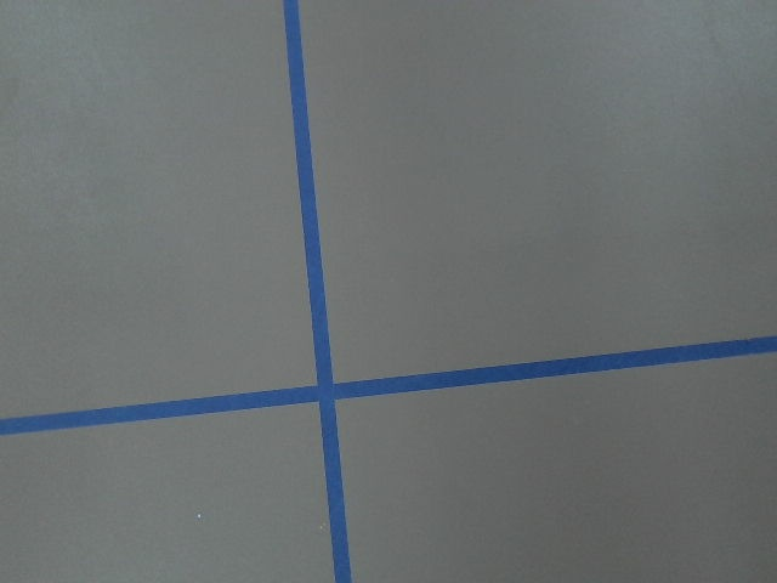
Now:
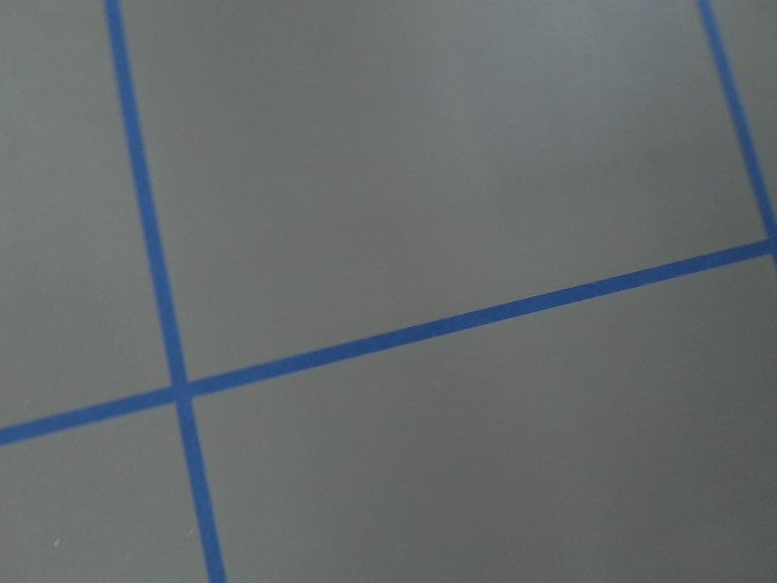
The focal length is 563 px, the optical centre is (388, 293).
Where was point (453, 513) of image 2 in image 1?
[576, 550]
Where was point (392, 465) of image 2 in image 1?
[520, 494]
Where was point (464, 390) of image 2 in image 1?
[601, 430]
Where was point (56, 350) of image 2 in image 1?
[216, 337]
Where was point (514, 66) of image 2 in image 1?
[693, 105]
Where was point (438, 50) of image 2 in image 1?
[616, 81]
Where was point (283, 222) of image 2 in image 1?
[440, 241]
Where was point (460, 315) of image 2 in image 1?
[607, 354]
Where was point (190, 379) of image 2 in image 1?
[335, 381]
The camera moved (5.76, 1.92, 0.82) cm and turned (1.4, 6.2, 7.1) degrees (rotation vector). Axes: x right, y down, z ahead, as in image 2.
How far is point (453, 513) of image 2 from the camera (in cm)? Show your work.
Same point in image 1: (576, 550)
Lens distortion: small
Without the rotation = (576, 550) rotated by (-1.4, -6.2, -7.1) degrees = (542, 537)
Shift in x = 542 − 453 = 89 px
Pixels from centre = 542 − 388 = 154 px
Depth = (focal length × move right − pixels from centre × move ahead) / shift = (563 × 5.76 − 154 × 0.82) / 89 = (3242.88 − 126.28) / 89 = 3116.6 / 89 = 35.0 cm
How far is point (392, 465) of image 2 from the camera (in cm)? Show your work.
Same point in image 1: (520, 494)
Lens distortion: small
Without the rotation = (520, 494) rotated by (-1.4, -6.2, -7.1) degrees = (482, 491)
Shift in x = 482 − 392 = 90 px
Pixels from centre = 482 − 388 = 94 px
Depth = (focal length × move right − pixels from centre × move ahead) / shift = (563 × 5.76 − 94 × 0.82) / 90 = (3242.88 − 77.08) / 90 = 3165.8 / 90 = 35.2 cm
